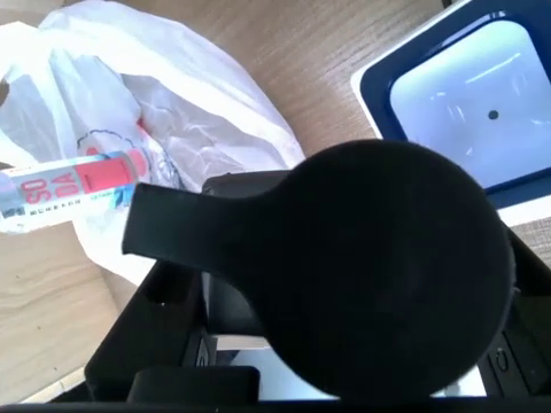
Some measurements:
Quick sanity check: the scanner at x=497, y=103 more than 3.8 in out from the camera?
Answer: yes
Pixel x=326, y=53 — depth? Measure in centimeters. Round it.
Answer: Somewhere near 29 cm.
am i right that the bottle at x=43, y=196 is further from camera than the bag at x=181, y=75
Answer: yes
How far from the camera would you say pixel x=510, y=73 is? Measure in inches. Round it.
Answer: Maybe 7 in.
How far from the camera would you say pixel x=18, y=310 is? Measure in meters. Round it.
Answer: Somewhere near 0.57 m.
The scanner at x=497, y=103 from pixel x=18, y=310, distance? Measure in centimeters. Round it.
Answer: Somewhere around 65 cm.
